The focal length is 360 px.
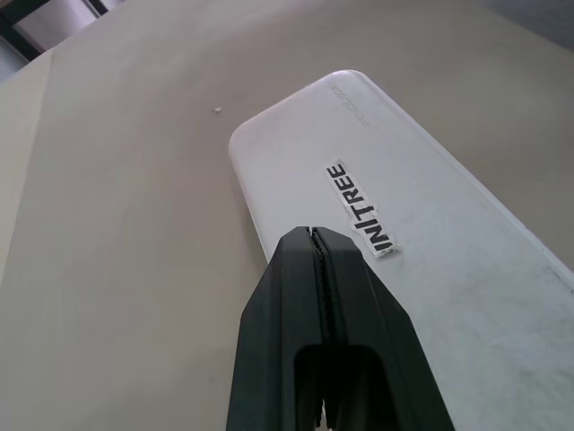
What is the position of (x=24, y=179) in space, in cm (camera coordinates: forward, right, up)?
(35.8, -26.5, 3.9)

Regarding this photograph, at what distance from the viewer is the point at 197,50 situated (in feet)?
1.142

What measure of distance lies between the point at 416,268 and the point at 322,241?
1.82 inches

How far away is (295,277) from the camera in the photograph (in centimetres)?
6.9

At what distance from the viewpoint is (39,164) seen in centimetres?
36.1

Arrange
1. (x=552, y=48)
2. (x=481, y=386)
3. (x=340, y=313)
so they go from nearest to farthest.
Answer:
(x=340, y=313) → (x=481, y=386) → (x=552, y=48)

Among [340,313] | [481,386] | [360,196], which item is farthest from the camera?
[360,196]

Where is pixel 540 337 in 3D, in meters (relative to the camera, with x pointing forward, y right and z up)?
(0.091, 0.067, -0.031)

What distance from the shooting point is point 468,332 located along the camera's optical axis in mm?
97

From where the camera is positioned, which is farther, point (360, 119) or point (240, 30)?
point (240, 30)

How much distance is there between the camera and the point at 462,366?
9.4 centimetres

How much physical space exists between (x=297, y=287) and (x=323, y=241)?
0.018 m

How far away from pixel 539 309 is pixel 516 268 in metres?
0.013

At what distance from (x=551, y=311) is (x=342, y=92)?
130 millimetres

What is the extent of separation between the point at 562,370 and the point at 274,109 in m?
0.162

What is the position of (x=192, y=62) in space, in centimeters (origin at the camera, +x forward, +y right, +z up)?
(33.9, -8.9, 14.9)

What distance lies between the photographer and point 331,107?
6.88 inches

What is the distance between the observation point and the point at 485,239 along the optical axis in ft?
0.359

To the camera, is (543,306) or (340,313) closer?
(340,313)

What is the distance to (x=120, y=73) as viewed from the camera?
15.71 inches

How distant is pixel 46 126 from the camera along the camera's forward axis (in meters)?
0.409

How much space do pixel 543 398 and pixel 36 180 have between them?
410 mm

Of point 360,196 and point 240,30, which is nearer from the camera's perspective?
point 360,196
